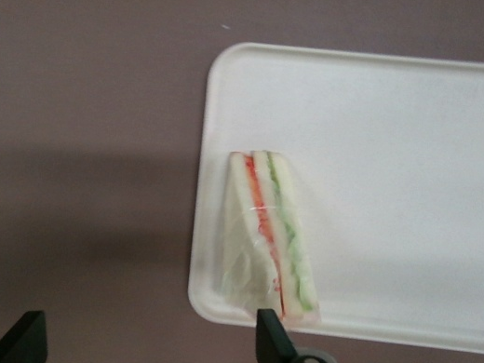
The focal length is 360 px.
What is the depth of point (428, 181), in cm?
32.9
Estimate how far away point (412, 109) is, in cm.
31.7
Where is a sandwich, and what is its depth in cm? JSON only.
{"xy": [269, 237], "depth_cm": 30.9}
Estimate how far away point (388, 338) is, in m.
0.365
